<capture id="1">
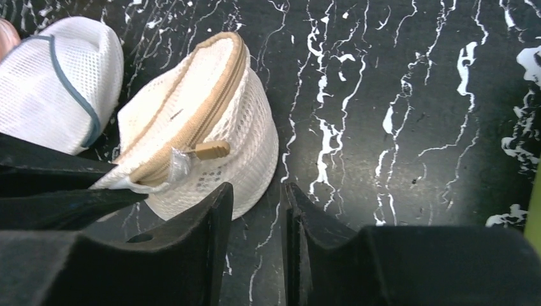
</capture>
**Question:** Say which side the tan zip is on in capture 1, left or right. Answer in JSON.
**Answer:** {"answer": "left"}

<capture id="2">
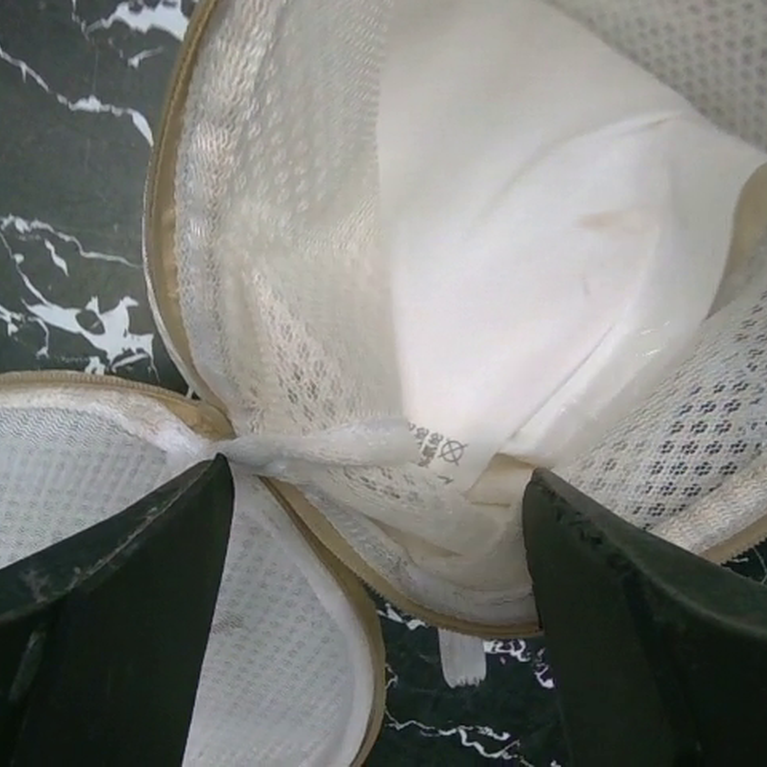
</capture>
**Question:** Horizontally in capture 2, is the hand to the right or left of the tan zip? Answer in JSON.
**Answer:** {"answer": "left"}

